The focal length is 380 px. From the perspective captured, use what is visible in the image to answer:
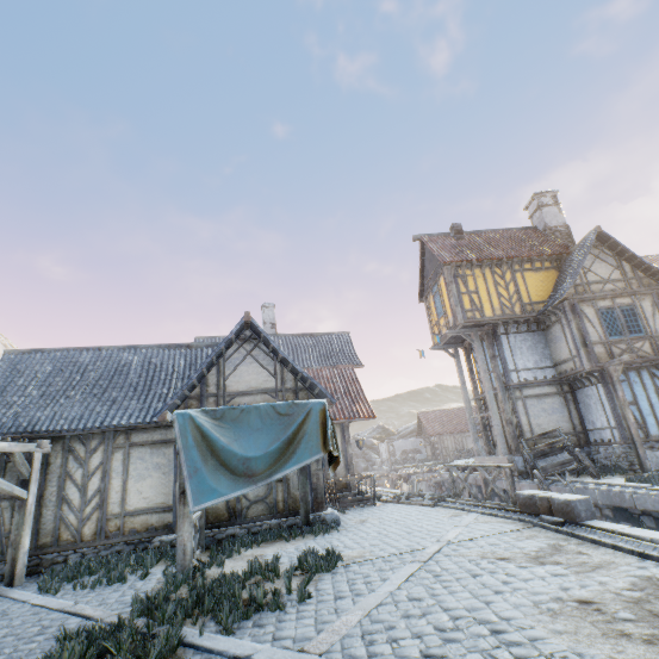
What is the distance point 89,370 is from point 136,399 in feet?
7.66

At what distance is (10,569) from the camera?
8.89m

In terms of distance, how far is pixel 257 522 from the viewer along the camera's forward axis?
1069cm

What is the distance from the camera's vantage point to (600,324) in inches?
613

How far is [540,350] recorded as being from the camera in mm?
17653

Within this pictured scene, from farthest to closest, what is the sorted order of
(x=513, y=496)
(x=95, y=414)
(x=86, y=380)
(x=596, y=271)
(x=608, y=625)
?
(x=596, y=271) > (x=86, y=380) > (x=95, y=414) > (x=513, y=496) > (x=608, y=625)

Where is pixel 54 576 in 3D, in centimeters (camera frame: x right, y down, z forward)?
(-564, 507, 821)

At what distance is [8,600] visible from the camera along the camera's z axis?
772cm

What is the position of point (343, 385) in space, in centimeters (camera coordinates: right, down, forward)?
(74, 276, 1896)

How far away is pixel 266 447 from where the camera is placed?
7.94 metres

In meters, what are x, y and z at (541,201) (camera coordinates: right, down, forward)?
(12.17, -7.31, 21.20)

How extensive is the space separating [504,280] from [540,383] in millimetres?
5048

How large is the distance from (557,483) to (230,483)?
11961 millimetres

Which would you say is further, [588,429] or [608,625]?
[588,429]

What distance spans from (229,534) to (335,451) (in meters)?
4.43

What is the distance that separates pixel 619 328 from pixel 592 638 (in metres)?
15.7

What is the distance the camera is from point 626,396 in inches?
583

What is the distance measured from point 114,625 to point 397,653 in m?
3.52

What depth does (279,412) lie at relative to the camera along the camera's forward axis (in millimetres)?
8512

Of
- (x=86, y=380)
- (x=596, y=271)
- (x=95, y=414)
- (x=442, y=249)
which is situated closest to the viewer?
(x=95, y=414)

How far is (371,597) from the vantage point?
205 inches

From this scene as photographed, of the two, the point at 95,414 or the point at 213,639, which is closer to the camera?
the point at 213,639

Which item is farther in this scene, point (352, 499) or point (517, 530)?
point (352, 499)
